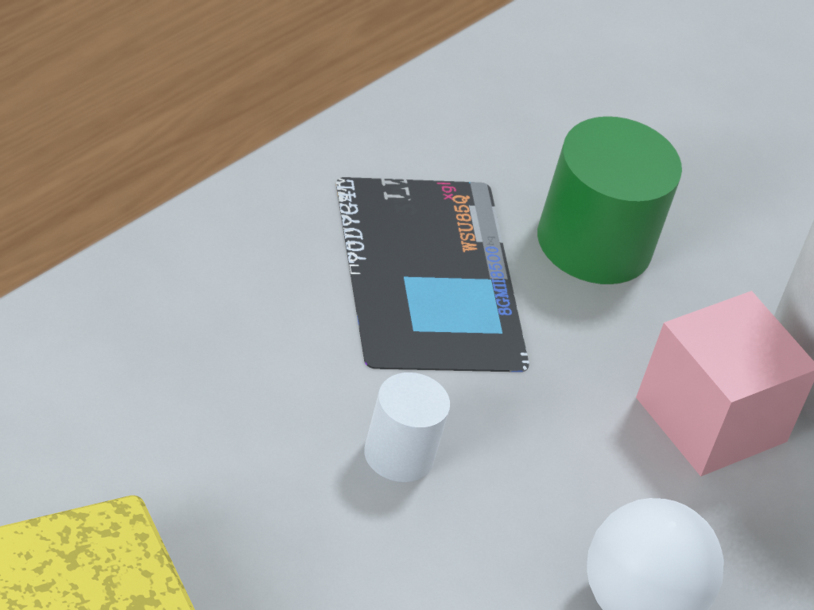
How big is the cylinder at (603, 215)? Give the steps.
Physical size ≈ 5.6 cm
Endpoints: (582, 280), (635, 121)
Size in the image = sqrt((635 - 582)^2 + (280 - 121)^2) = 168 px
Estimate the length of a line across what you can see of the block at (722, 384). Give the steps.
Physical size ≈ 5.0 cm
Endpoints: (665, 431), (787, 331)
Size in the image = sqrt((787 - 665)^2 + (431 - 331)^2) = 158 px
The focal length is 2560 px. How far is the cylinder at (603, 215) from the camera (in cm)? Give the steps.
Depth = focal length * physical size / size in the image = 2560 * 5.6 / 168 = 85.3 cm
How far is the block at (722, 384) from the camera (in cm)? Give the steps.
Depth = focal length * physical size / size in the image = 2560 * 5.0 / 158 = 81.0 cm
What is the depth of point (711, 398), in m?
0.785
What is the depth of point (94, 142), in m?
2.154
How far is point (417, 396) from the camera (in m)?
0.768
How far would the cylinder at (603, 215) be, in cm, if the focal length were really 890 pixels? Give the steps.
Depth = focal length * physical size / size in the image = 890 * 5.6 / 168 = 29.7 cm
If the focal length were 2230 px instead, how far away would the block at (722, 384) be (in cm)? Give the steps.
Depth = focal length * physical size / size in the image = 2230 * 5.0 / 158 = 70.6 cm
